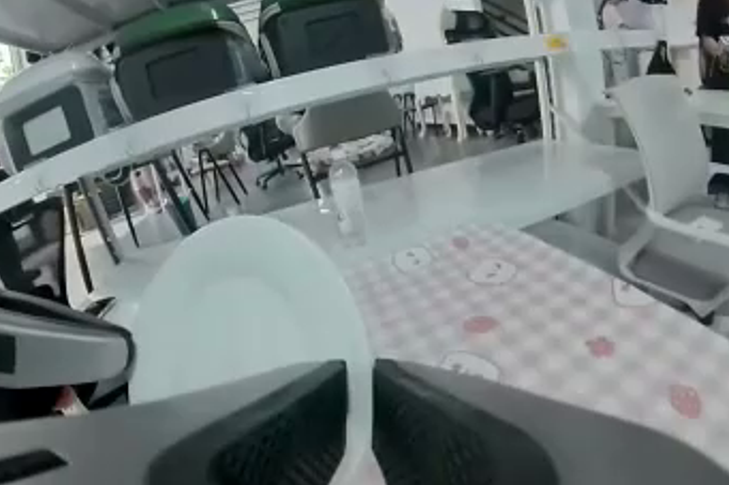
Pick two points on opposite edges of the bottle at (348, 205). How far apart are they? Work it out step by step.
Real span ≈ 20.2 cm
Edges: (339, 149), (354, 240)
Span in the image = √((354 − 339)² + (240 − 149)²) = 92 px
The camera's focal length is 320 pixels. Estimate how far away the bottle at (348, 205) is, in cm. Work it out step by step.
Distance = focal length × real span / span in the image = 320 × 20.2 / 92 = 70.3 cm
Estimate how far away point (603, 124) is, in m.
1.306
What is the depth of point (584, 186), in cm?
81.3
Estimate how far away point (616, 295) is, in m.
0.369
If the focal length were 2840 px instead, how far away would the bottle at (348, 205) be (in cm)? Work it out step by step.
Distance = focal length × real span / span in the image = 2840 × 20.2 / 92 = 623.6 cm
